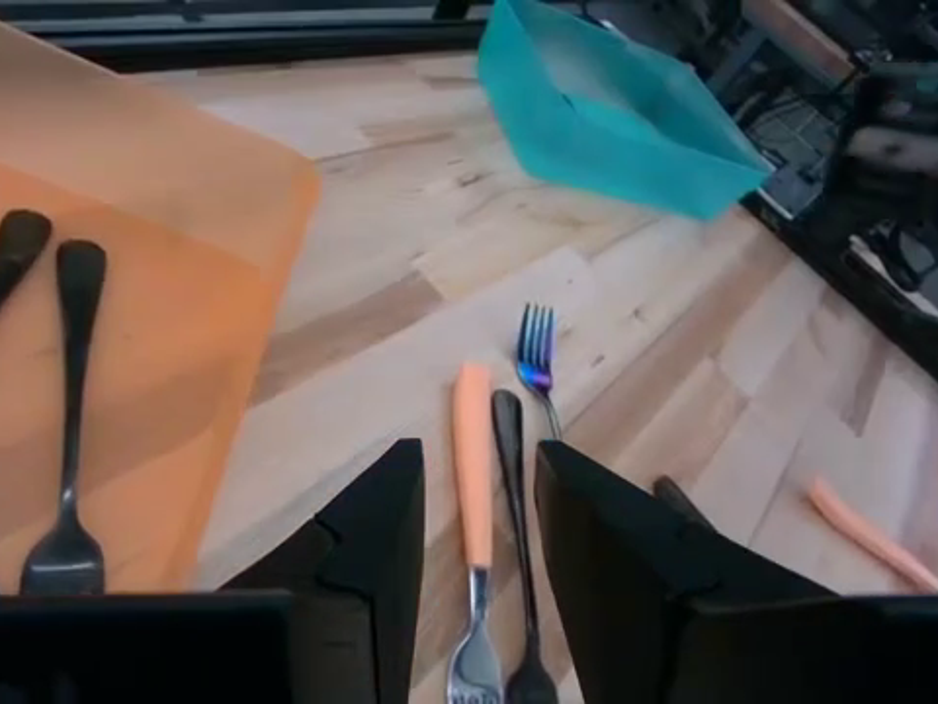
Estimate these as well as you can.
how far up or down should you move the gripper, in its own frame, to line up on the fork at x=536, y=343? The gripper's vertical error to the fork at x=536, y=343, expressed in its own frame, is 6.6 centimeters down.
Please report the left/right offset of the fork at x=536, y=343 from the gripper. The left-right offset of the fork at x=536, y=343 with respect to the end effector is 5.7 centimeters right.
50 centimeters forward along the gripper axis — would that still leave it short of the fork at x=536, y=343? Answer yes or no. no
